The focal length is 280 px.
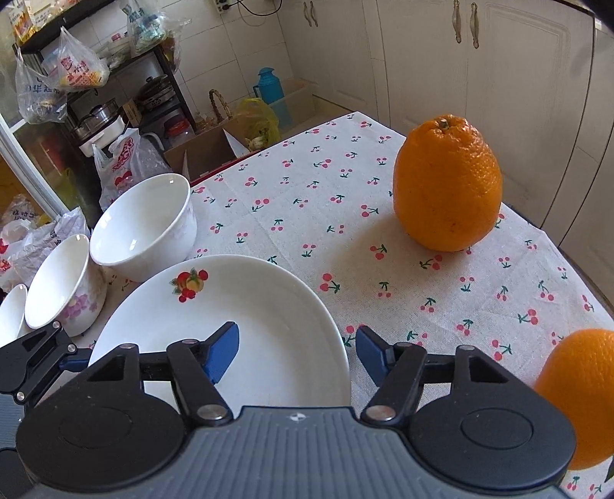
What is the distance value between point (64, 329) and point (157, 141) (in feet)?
4.21

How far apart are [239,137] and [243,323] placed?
0.95 metres

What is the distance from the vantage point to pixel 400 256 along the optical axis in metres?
0.20

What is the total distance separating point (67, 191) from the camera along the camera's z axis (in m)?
0.95

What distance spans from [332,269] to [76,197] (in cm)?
135.0

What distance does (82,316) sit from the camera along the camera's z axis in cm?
20.0

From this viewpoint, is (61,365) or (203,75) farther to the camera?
(203,75)

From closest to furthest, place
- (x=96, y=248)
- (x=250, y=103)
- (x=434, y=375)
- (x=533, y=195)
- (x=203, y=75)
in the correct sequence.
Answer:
(x=434, y=375), (x=96, y=248), (x=533, y=195), (x=250, y=103), (x=203, y=75)

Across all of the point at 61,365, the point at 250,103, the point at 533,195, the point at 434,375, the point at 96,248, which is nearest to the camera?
the point at 434,375

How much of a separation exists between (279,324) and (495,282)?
0.15 meters

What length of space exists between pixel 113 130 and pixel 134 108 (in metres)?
0.19

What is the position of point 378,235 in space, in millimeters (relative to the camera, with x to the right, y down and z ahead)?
(63, -21, 213)

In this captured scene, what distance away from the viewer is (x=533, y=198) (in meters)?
0.61

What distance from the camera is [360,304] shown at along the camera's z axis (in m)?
0.18

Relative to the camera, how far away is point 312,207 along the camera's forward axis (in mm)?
246

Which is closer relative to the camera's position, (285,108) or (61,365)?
(61,365)

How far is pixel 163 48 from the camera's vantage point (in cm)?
86.6

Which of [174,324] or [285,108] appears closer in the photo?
[174,324]

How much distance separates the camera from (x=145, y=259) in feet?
0.64

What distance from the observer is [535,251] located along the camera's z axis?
167 millimetres

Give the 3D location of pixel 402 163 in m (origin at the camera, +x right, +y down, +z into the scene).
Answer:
(0.068, -0.064, 0.168)

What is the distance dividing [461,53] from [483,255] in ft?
2.56

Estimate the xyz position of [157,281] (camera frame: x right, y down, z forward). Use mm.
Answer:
(-104, 13, 195)
